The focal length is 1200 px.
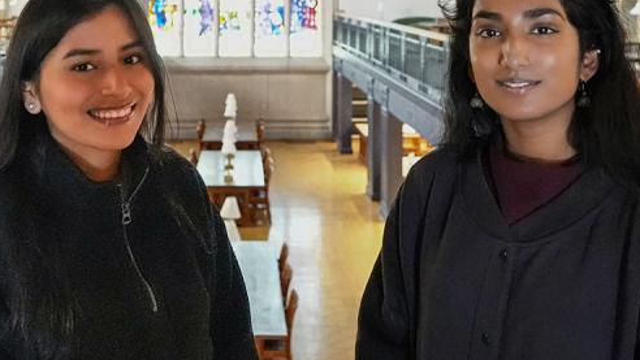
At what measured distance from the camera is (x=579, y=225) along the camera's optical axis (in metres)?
1.47

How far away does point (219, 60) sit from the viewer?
20.3 meters

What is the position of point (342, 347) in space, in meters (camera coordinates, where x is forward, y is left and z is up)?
(9.21, -0.17, -1.28)

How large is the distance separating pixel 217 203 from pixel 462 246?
37.6 feet

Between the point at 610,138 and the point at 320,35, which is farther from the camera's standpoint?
the point at 320,35

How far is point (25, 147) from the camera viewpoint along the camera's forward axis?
58.1 inches

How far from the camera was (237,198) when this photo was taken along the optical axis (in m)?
13.2

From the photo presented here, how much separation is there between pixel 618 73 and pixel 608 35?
0.05m

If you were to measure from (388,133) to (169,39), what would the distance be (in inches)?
291

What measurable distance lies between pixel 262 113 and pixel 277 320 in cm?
1288

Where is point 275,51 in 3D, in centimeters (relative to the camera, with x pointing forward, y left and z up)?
(2057, 77, 221)

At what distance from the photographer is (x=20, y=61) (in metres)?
1.46

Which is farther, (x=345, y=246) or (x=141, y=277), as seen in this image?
(x=345, y=246)

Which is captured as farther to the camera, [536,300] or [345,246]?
[345,246]

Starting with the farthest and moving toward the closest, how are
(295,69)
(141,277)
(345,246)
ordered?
(295,69)
(345,246)
(141,277)

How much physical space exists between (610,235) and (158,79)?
1.98ft

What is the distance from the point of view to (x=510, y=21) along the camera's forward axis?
1.54 meters

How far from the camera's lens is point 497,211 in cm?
151

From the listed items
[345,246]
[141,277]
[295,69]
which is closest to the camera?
[141,277]

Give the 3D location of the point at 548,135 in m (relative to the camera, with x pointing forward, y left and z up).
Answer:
(1.58, -0.30, 0.06)

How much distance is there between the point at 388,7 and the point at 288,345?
43.8 ft

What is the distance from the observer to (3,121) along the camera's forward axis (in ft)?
4.77

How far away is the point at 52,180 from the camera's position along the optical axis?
57.4 inches
